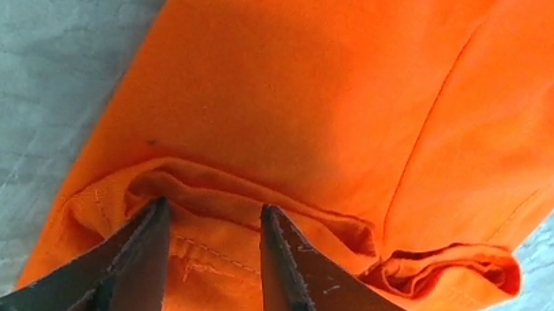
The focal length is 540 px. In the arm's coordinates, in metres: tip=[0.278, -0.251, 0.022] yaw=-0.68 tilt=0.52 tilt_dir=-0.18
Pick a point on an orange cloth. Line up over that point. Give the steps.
Orange cloth: at (392, 52)
Where the gripper would land: (208, 206)
Gap right in the image ≈ 0.053 m
Gap up in the image ≈ 0.039 m
Image right, in the arm's axes = (cos(yaw), sin(yaw)) = (cos(-0.68), sin(-0.68)) = (0.778, -0.629)
Image up, in the arm's axes = (-sin(yaw), cos(yaw)) = (0.629, 0.778)
Move = gap right × image right + gap up × image up = 0.053 × (0.778, -0.629) + 0.039 × (0.629, 0.778) = (0.066, -0.003) m
New position = tip + move = (0.278, -0.251) + (0.066, -0.003) = (0.344, -0.254) m
Length of the move = √(0.066² + (-0.003)²) = 0.066 m
Lined up before moving (within 0.02 m)? 0.066 ≥ 0.02, so no
